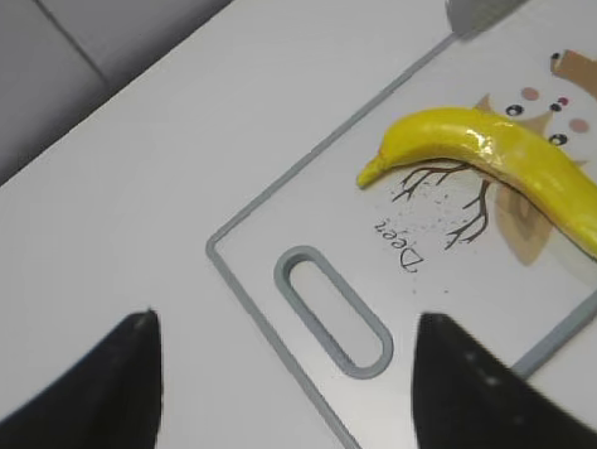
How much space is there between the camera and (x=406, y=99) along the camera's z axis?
0.50 metres

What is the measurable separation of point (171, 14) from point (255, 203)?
0.843 feet

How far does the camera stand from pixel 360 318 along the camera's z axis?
42.9cm

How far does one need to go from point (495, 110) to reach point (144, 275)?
1.001ft

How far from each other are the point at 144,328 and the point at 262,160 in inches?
16.47

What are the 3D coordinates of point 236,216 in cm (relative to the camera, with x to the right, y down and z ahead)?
(-5.0, -0.7, 49.7)

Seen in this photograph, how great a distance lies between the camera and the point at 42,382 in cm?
49.5

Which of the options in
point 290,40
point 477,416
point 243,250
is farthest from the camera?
point 290,40

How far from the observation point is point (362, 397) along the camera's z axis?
40.4 centimetres

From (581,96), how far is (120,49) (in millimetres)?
427

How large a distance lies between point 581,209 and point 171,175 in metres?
0.33

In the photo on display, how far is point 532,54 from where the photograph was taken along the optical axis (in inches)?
18.79

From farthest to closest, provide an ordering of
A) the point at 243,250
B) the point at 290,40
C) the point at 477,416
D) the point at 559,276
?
the point at 290,40 → the point at 243,250 → the point at 559,276 → the point at 477,416

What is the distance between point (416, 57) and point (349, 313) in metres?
0.23

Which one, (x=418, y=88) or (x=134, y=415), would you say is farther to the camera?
(x=418, y=88)

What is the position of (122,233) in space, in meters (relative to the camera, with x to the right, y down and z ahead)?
(-0.153, 0.008, 0.535)

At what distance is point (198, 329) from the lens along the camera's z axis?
46.9cm

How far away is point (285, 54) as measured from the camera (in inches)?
22.35

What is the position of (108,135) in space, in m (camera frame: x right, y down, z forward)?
(-0.186, -0.087, 0.598)

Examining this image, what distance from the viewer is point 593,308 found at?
385 mm

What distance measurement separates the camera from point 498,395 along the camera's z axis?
0.09 meters

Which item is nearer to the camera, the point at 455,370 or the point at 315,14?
the point at 455,370
